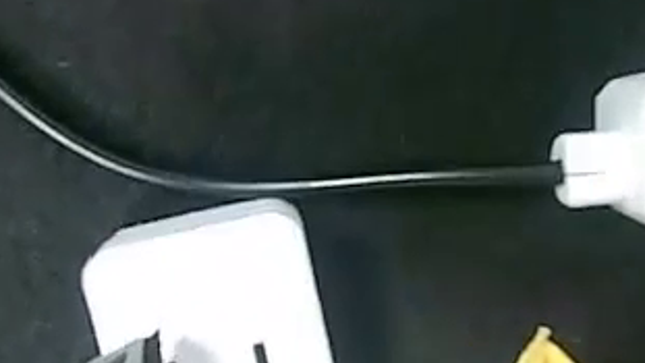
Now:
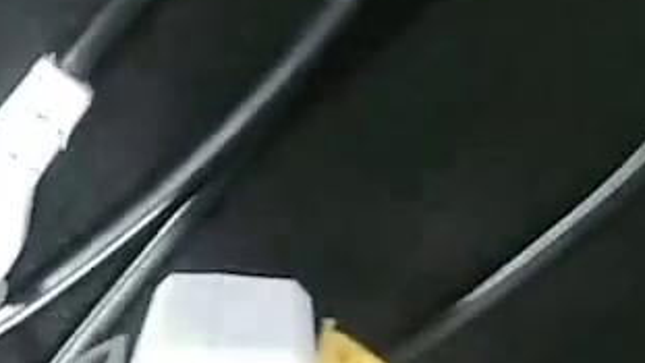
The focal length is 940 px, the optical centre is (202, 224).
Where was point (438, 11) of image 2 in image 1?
out of view
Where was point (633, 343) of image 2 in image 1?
out of view
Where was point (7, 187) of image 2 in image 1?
out of view
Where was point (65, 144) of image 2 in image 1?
out of view
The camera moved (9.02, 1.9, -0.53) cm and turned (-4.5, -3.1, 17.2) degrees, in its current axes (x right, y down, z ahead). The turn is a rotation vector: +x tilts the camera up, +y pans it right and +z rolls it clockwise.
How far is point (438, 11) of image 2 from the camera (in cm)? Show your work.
Match in image 1: out of view, so can't triangulate
Estimated depth ≈ 13.7 cm
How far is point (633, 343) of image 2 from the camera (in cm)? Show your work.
Match in image 1: out of view, so can't triangulate
Estimated depth ≈ 15.0 cm
